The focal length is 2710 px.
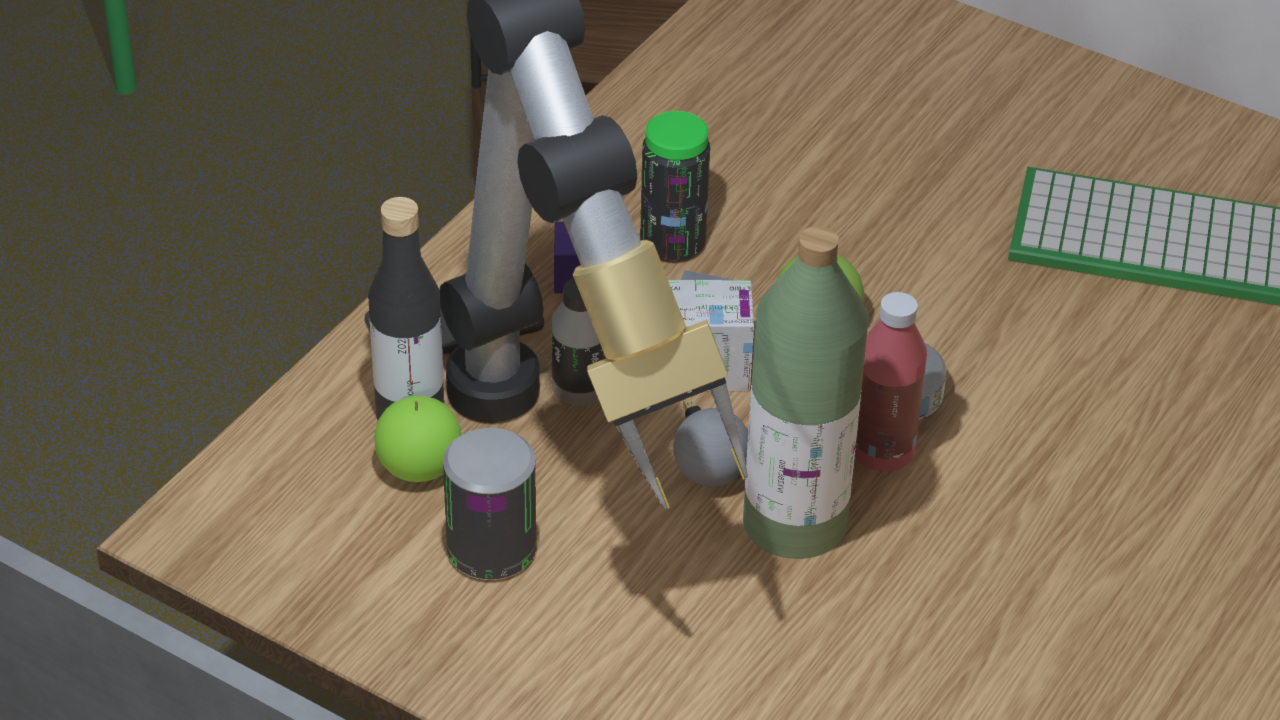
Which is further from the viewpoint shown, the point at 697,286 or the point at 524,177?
the point at 697,286

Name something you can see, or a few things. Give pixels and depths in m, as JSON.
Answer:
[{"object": "jar", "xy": [675, 184], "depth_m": 2.451}]

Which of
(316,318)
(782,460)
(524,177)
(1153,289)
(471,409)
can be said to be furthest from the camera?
(316,318)

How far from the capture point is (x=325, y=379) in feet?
7.859

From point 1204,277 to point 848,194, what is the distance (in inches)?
13.60

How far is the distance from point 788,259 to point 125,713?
778 millimetres

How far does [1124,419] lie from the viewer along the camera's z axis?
237.8 centimetres

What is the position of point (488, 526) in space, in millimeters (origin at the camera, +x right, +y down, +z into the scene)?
(-122, 134, 2176)

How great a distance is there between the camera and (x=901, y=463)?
2324 mm

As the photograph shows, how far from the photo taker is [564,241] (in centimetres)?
246.6

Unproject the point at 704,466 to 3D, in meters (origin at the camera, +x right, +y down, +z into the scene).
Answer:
(0.054, 0.089, 2.266)

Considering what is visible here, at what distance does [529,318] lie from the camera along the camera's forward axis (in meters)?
2.307

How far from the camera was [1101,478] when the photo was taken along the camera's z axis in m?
2.324

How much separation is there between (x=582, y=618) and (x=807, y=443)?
9.18 inches

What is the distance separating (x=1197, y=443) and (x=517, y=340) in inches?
23.53

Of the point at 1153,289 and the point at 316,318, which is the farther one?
the point at 316,318

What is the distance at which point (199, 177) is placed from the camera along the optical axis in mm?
3580

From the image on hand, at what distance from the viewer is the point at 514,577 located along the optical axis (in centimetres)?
222.7
